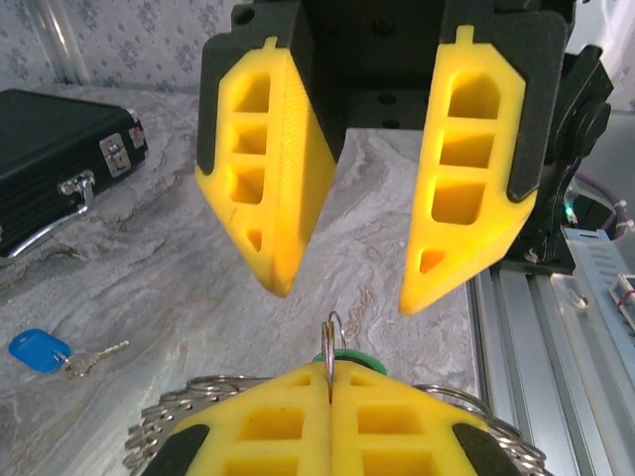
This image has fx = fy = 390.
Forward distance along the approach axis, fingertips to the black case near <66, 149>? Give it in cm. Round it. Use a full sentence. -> The black case near <66, 149> lies ahead of the gripper tips, along the gripper axis, by 29 cm.
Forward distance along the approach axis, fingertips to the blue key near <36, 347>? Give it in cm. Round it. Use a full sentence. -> The blue key near <36, 347> lies ahead of the gripper tips, along the gripper axis, by 13 cm.
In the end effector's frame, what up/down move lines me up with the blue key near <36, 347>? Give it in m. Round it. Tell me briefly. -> It's 0.11 m down in the gripper's frame.
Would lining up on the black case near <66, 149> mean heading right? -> no
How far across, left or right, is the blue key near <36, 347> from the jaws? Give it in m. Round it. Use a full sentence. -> The left/right displacement of the blue key near <36, 347> relative to the tool tip is 0.20 m to the left.
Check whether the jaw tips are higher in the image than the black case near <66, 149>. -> No.
